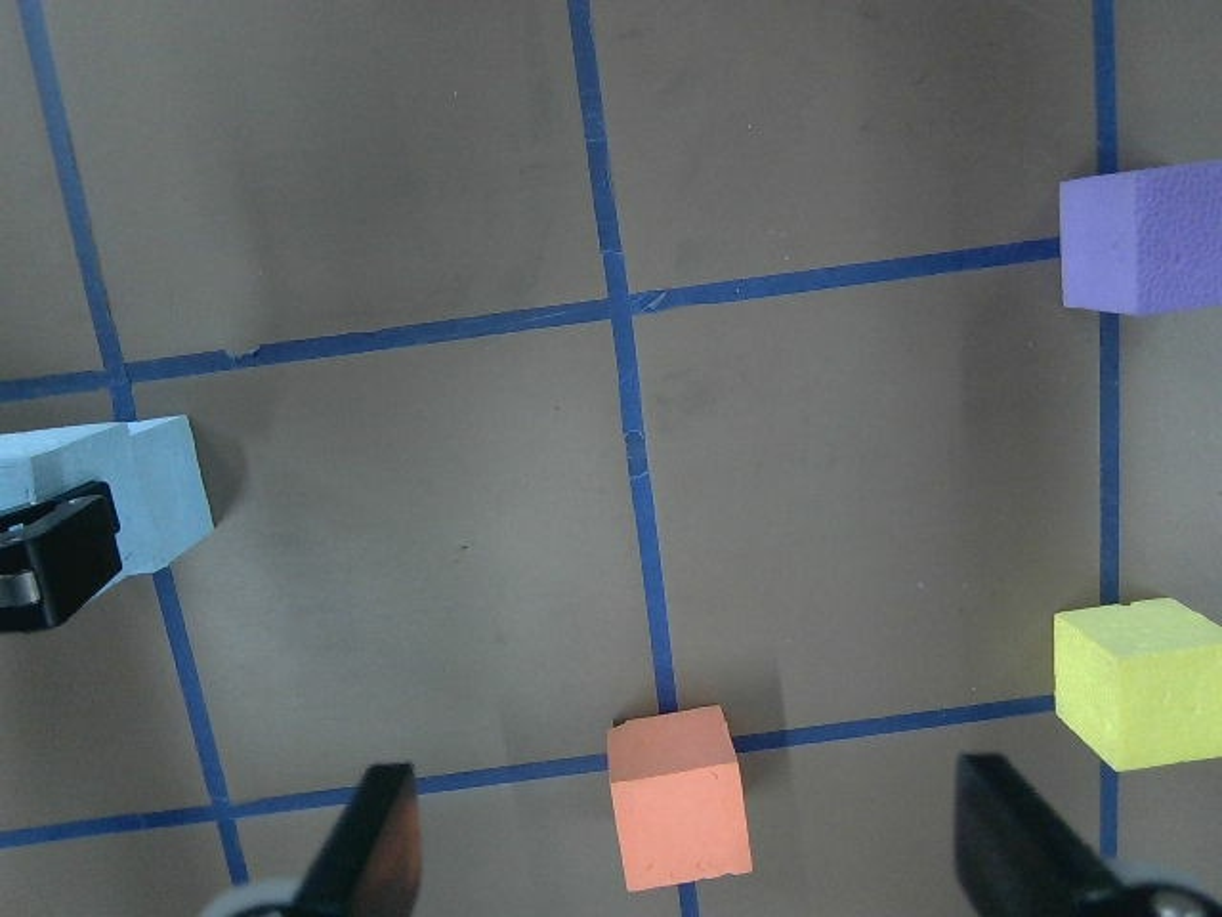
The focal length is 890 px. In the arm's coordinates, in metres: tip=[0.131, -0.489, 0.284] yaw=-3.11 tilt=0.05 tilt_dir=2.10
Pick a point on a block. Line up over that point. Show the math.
Block: pixel (676, 782)
Spot straight below the gripper: (627, 486)
Offset right in the picture ≈ 0.020 m
Offset up in the picture ≈ -0.134 m
Picture right, in the arm's axes = (cos(yaw), sin(yaw)) = (cos(-3.11), sin(-3.11)) = (-1.000, -0.032)
Picture up, in the arm's axes = (-sin(yaw), cos(yaw)) = (0.032, -1.000)
Move = offset right × picture right + offset up × picture up = 0.020 × (-1.000, -0.032) + (-0.134) × (0.032, -1.000) = (-0.024, 0.133) m
Goal = tip + move = (0.131, -0.489) + (-0.024, 0.133) = (0.107, -0.356) m
Distance to move = √((-0.024)² + 0.133²) = 0.135 m
Already lined up (within 0.02 m)? 0.135 ≥ 0.02, so no
